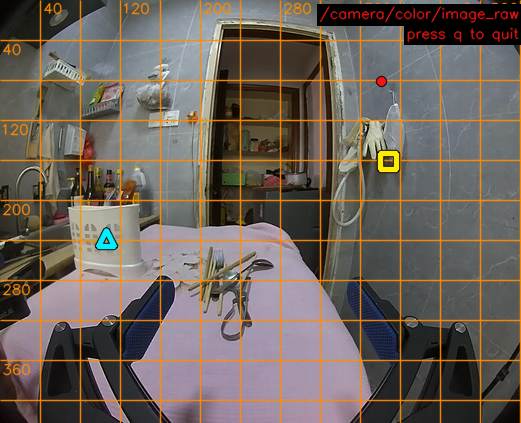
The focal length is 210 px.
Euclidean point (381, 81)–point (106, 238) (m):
1.186
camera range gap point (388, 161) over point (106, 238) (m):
0.488
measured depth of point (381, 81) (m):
0.727
